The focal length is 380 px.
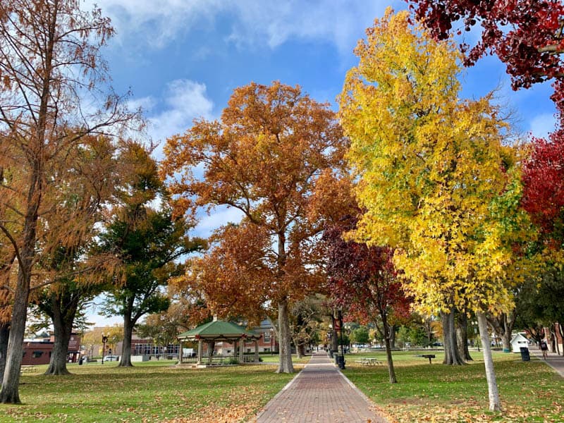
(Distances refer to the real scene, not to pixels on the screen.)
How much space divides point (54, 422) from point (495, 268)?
954cm

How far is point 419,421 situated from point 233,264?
14.0 meters

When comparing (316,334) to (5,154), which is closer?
(5,154)

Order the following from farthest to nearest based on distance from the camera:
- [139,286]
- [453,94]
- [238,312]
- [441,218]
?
[139,286] → [238,312] → [453,94] → [441,218]

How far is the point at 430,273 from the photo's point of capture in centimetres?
834

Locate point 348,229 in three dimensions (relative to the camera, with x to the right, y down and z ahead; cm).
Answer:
(260, 70, 1488)

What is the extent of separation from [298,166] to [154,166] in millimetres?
15414

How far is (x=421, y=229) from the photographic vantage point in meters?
8.48

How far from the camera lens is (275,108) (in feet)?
79.2

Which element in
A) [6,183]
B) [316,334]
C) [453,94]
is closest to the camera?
[453,94]

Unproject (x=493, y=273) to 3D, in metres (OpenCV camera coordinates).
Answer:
(4.56, 1.33, 8.20)

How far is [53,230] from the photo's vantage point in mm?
11969

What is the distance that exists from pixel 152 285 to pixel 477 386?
26.9 meters

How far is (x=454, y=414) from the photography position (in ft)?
25.3

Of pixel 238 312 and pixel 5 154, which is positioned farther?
pixel 238 312

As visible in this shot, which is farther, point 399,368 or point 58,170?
point 399,368

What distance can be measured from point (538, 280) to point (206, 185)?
16.9 meters

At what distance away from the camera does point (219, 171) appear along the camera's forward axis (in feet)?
72.6

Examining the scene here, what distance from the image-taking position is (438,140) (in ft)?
30.2

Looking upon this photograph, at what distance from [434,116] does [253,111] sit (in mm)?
15577

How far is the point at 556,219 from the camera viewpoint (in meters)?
9.96

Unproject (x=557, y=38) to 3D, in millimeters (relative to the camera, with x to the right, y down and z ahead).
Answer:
(3619, -2275, 5004)

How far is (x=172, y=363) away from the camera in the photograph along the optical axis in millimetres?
45000
